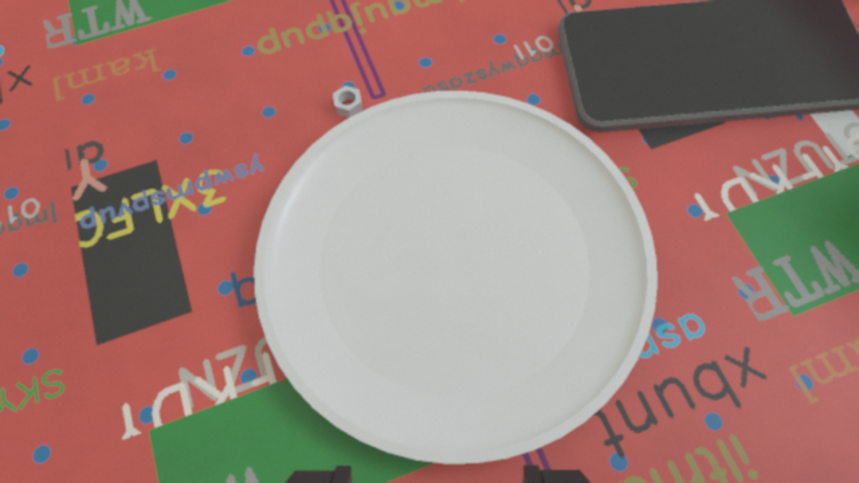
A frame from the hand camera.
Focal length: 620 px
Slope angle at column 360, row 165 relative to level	15 deg
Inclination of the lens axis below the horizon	66 deg
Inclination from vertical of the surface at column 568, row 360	75 deg
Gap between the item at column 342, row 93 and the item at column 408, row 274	1.0cm
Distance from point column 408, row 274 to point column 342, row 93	10.1cm
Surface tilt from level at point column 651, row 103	0 deg
